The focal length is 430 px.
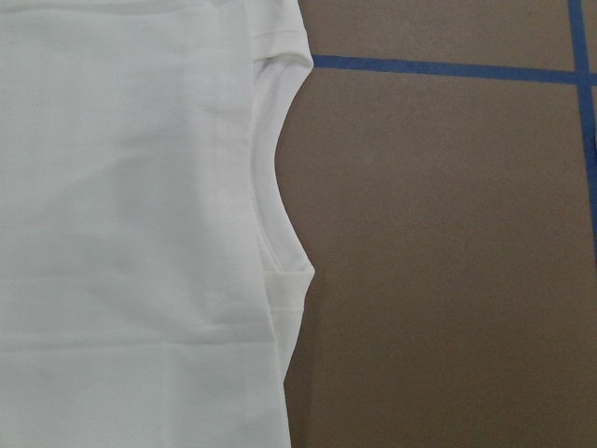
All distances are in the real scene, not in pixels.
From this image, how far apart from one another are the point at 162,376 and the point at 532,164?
26.0 cm

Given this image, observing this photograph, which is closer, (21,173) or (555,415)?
(555,415)

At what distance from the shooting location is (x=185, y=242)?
258 mm

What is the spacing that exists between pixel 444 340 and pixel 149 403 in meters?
0.168

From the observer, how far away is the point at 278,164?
0.277m

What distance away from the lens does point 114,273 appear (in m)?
0.253

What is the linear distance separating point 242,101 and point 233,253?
0.341ft

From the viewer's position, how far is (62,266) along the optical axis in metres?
0.253

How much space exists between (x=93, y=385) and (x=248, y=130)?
6.89 inches

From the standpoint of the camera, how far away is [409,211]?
0.882ft

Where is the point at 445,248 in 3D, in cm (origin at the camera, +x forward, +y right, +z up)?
(26.2, 8.9, -1.6)

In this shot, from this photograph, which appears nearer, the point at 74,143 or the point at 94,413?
the point at 94,413

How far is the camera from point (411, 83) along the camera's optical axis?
0.965 feet

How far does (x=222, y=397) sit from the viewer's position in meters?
0.235

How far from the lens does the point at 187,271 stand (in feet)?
0.830

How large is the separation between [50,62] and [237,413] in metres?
0.257

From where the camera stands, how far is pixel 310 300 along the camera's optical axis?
0.253 metres

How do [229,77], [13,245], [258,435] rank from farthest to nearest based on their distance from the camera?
[229,77]
[13,245]
[258,435]

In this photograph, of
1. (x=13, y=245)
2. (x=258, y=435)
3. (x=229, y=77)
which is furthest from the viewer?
(x=229, y=77)

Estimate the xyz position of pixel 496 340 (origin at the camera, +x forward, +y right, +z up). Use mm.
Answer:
(248, 113, -68)

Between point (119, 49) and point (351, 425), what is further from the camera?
point (119, 49)

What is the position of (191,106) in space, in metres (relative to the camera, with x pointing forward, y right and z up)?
(0.283, -0.071, 0.076)

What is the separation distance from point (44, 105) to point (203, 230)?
137 millimetres
